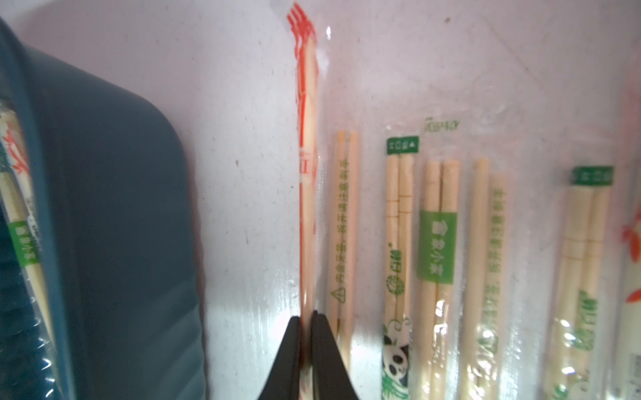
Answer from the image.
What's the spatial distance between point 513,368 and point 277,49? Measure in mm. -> 160 mm
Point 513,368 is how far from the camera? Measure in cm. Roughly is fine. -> 9 cm
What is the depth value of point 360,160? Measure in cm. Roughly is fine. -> 10 cm
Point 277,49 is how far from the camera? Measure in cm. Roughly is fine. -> 10 cm
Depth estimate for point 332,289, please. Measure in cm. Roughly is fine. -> 10 cm
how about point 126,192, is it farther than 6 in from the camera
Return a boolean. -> False
